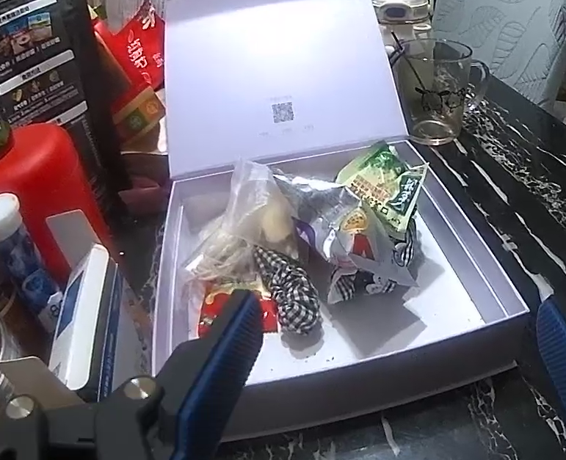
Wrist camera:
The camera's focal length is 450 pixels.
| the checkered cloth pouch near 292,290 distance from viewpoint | 314 mm |
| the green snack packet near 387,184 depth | 334 mm |
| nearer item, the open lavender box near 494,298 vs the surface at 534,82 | The open lavender box near 494,298 |
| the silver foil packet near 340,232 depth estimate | 295 mm |
